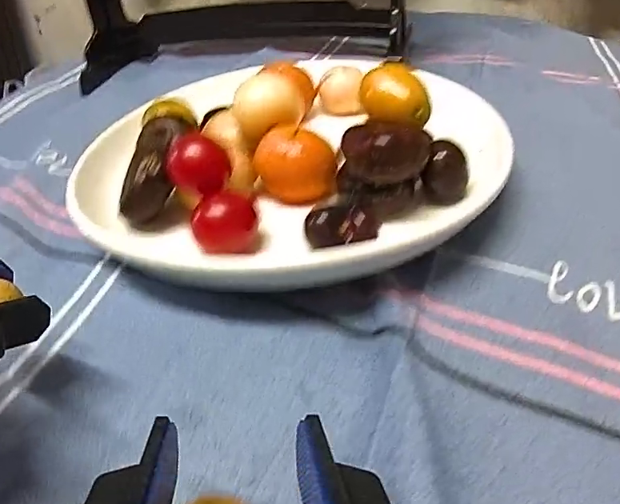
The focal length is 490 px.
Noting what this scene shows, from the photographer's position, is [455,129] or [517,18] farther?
[517,18]

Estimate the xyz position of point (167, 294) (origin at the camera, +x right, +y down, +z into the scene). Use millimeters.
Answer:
(-67, 20, 225)

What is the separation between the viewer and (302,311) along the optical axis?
0.211 m

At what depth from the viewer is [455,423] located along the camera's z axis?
0.525 feet

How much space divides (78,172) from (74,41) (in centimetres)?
141.8

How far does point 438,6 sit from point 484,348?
1020mm

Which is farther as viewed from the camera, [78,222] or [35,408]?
[78,222]

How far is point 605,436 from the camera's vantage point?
147mm

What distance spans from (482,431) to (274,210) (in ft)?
0.509

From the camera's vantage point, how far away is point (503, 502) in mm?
134

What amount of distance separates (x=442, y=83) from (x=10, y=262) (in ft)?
0.991

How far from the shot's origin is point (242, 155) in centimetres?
25.9

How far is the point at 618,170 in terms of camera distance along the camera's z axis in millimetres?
272

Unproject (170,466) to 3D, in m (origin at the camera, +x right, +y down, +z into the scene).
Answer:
(-0.030, 0.047, 0.097)

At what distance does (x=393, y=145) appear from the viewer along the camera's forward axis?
219mm

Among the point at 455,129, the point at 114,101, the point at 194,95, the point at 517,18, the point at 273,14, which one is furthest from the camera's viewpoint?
the point at 517,18

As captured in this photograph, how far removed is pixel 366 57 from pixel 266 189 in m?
0.294

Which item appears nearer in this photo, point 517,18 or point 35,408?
point 35,408

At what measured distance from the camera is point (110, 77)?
0.521 meters

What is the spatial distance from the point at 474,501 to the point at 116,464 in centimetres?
12.5

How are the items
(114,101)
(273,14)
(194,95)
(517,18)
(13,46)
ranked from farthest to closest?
(13,46) → (517,18) → (273,14) → (114,101) → (194,95)

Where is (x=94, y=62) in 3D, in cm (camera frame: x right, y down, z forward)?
(-24.1, -22.8, 50.5)

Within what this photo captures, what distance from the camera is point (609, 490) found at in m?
0.130
